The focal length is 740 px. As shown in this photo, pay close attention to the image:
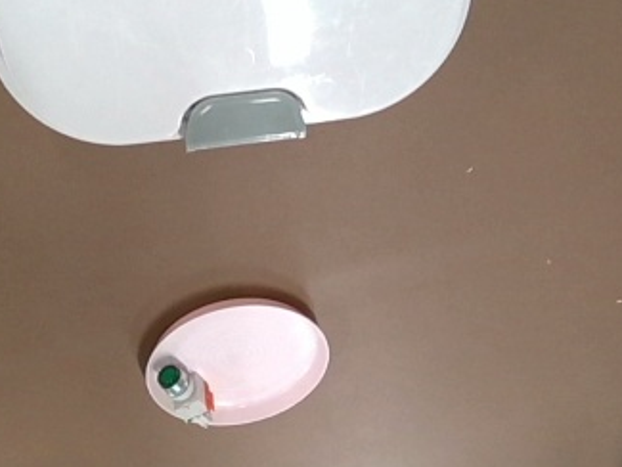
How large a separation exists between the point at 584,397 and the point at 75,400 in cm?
62.2

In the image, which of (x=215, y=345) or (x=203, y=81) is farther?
(x=215, y=345)

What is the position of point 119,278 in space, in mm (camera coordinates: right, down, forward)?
(-170, 40, 645)

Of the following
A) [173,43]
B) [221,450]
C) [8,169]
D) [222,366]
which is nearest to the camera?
[173,43]

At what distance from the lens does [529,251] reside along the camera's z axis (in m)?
0.747

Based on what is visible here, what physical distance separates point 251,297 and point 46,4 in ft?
1.351

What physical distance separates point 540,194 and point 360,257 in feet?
0.570

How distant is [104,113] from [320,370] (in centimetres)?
46.4

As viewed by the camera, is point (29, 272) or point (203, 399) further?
point (203, 399)

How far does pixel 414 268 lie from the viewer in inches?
28.48

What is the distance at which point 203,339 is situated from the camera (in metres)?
0.710

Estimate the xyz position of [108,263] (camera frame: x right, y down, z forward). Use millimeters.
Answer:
(-176, 26, 631)

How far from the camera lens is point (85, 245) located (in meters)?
0.612

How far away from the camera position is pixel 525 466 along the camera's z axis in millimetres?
1035

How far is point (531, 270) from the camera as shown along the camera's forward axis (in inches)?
30.13

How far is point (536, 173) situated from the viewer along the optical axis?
0.679m

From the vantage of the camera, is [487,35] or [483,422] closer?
[487,35]

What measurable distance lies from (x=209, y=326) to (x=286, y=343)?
85 millimetres

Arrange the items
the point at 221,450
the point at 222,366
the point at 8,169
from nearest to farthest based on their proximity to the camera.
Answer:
1. the point at 8,169
2. the point at 222,366
3. the point at 221,450

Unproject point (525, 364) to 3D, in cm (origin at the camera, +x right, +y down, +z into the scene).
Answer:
(24.7, 15.3, 87.5)

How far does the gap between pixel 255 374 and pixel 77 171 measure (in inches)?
11.93

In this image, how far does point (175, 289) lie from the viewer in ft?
2.197

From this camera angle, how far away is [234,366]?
0.746 metres
